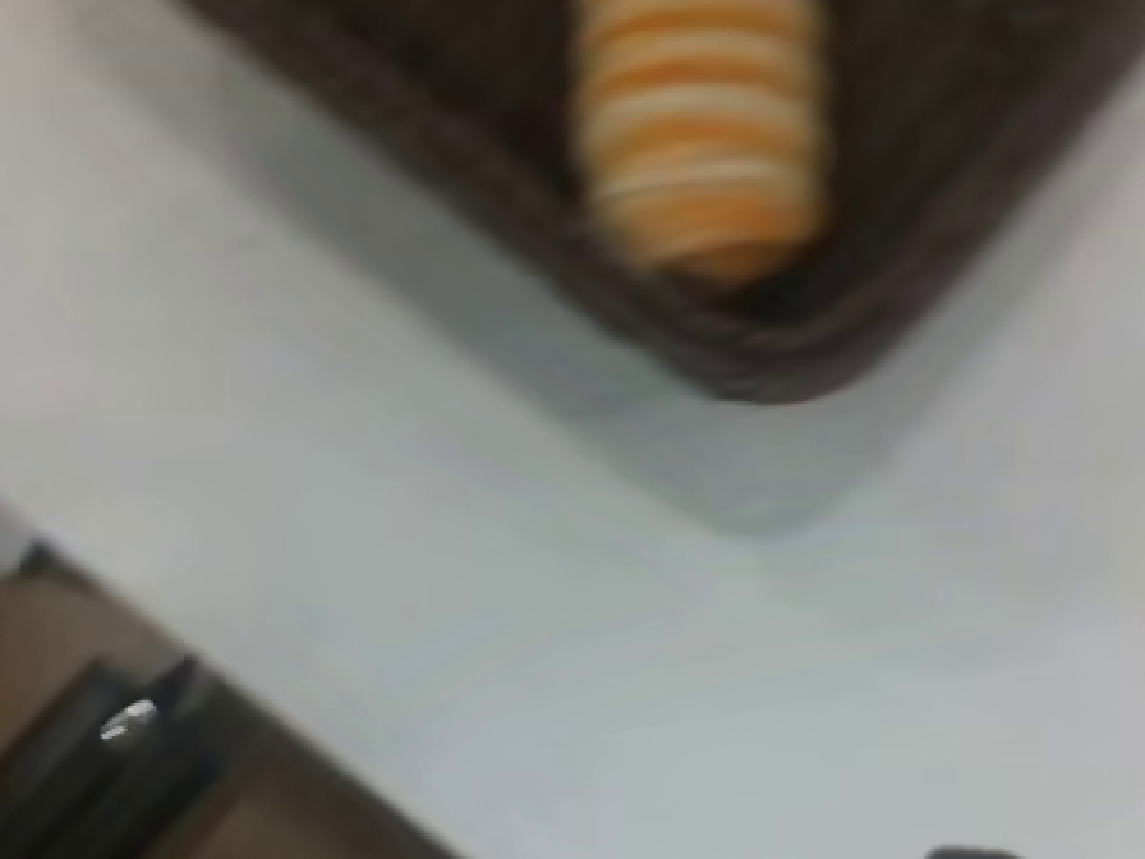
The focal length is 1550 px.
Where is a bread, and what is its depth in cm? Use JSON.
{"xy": [704, 77], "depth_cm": 38.3}
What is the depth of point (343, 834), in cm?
131.6
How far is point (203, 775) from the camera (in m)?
1.343
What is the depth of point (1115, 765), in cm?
40.1
